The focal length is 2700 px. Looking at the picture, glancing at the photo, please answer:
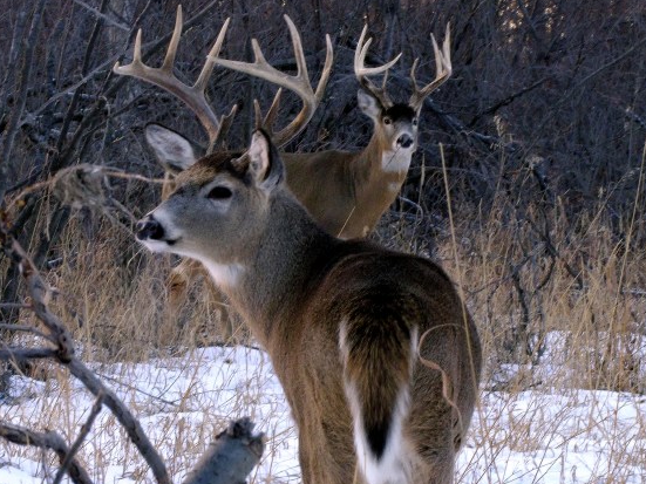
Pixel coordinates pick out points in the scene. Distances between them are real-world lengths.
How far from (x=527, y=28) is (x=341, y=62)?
272 centimetres

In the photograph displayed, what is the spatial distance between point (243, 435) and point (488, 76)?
19.4 meters

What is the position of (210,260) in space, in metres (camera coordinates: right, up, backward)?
(-0.42, -0.07, -10.09)

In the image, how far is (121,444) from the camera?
37.7 ft

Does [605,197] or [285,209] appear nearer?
[285,209]

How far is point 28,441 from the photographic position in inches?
154

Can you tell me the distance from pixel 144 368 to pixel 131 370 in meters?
0.39

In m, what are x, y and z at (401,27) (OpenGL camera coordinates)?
(0.67, 1.82, -22.89)

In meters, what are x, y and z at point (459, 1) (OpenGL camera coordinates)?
(1.17, 2.07, -23.33)

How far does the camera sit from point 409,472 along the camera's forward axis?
7.45 meters

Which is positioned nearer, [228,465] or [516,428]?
[228,465]

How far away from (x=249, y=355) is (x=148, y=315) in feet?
2.66

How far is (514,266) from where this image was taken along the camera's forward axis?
1629 centimetres

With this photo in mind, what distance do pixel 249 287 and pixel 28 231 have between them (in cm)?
513

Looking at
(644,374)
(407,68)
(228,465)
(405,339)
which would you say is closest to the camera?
(228,465)

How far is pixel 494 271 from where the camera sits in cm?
1805

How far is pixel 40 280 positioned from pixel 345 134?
20.3 meters

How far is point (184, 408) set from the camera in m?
12.6

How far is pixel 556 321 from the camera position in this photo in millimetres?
16940

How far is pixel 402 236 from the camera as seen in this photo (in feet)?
71.7

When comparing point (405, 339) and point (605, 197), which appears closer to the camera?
point (405, 339)

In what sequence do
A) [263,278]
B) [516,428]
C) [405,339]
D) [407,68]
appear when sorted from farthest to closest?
[407,68], [516,428], [263,278], [405,339]

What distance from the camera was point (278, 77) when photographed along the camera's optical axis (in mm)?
14370
